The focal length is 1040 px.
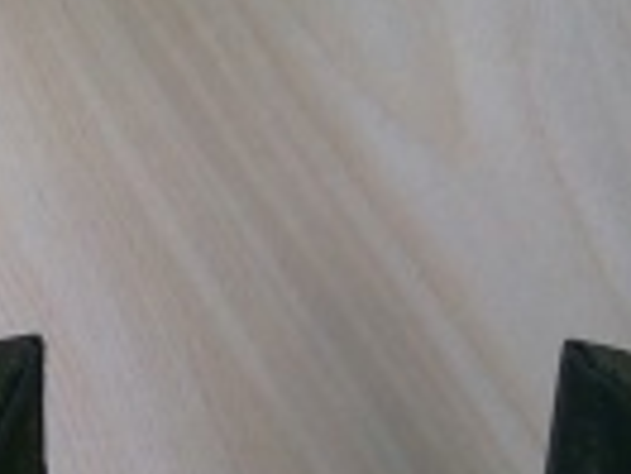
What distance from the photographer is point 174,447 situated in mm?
175

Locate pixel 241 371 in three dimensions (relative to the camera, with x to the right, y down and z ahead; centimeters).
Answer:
(-1.3, 2.3, 17.7)

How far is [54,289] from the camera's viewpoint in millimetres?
178

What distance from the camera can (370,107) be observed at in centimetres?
18.4

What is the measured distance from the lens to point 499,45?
0.186m

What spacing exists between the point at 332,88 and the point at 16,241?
0.061 m

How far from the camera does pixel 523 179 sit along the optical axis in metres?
0.183

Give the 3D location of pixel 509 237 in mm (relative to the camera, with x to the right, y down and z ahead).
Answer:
(32, 0, 182)

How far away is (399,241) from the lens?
0.181 metres

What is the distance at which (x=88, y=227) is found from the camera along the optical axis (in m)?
0.179

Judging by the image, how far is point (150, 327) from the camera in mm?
177

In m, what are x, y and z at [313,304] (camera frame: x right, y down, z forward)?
(-0.001, 0.012, 0.179)

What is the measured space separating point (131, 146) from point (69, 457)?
5.5 cm

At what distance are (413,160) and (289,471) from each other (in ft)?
0.188

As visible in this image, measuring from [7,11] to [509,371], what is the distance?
10.8 cm

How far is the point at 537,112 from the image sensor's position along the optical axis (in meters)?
0.185

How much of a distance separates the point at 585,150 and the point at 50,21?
0.313 ft
